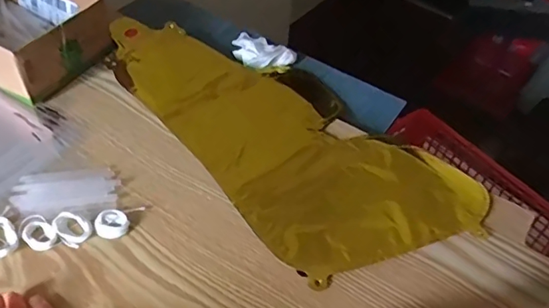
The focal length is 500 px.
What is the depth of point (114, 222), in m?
0.424
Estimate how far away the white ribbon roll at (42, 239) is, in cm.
41.6
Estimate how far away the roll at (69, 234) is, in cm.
42.0
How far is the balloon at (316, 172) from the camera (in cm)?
51.7
